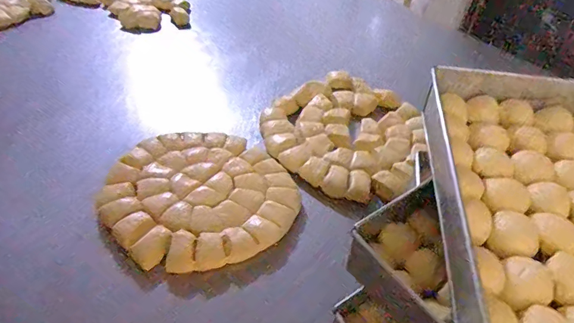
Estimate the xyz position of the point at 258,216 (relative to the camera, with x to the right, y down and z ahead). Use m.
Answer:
(-0.042, 0.080, 0.601)

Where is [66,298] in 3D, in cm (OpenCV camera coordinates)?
(-25.0, 15.5, 47.1)

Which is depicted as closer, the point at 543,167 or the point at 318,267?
the point at 543,167

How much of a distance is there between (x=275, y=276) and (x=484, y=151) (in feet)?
0.999

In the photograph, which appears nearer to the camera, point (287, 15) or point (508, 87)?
point (508, 87)

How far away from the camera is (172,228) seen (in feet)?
1.906

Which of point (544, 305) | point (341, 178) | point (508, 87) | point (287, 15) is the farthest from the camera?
point (287, 15)

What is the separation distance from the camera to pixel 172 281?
54.1 centimetres

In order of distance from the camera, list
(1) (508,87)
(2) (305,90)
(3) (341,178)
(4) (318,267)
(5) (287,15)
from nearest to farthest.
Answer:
1. (1) (508,87)
2. (4) (318,267)
3. (3) (341,178)
4. (2) (305,90)
5. (5) (287,15)

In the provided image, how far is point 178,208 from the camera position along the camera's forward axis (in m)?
0.602

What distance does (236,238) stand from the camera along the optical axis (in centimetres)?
57.7

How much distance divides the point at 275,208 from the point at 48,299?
0.304 m

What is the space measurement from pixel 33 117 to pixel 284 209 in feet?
1.345

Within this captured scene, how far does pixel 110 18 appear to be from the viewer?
1006 mm

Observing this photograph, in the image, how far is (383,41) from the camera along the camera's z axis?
1854mm

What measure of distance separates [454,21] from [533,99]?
2.034 m

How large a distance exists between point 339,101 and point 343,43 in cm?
103.7

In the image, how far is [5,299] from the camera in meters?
0.426

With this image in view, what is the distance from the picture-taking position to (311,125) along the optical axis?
75.1 centimetres

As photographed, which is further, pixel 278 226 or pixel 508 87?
pixel 278 226

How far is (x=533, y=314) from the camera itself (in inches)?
12.25

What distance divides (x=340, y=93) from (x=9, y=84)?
0.552m

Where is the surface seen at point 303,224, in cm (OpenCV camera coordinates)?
(2.5, 9.2, 60.9)
